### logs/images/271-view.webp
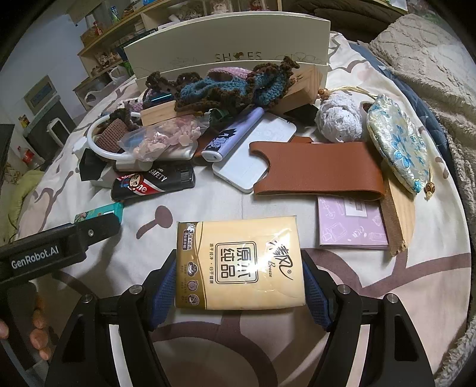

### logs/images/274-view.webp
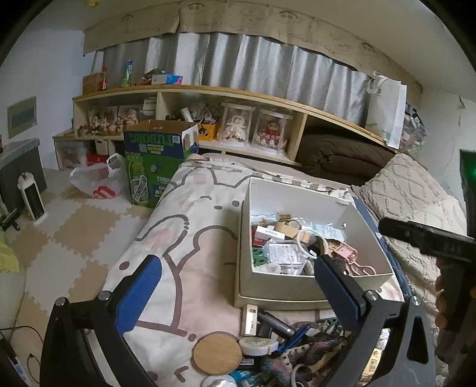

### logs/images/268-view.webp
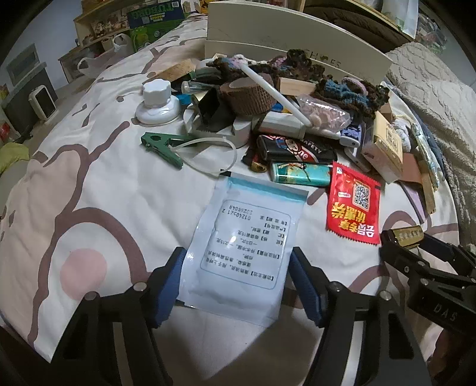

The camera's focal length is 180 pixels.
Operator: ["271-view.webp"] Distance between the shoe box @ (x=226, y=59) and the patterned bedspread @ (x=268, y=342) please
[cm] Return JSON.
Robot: {"answer_cm": 29.8}
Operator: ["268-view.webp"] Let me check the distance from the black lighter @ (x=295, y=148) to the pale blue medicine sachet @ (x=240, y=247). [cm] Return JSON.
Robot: {"answer_cm": 9.0}
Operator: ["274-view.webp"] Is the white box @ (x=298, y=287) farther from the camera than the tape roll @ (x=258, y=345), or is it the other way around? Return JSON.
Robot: {"answer": "white box"}
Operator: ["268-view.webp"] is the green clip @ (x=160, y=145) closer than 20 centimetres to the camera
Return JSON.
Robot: {"answer": true}
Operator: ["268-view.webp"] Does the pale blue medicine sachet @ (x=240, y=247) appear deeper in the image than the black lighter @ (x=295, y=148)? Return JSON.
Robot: {"answer": false}
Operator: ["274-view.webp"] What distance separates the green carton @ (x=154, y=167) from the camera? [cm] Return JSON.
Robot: {"answer_cm": 66.6}
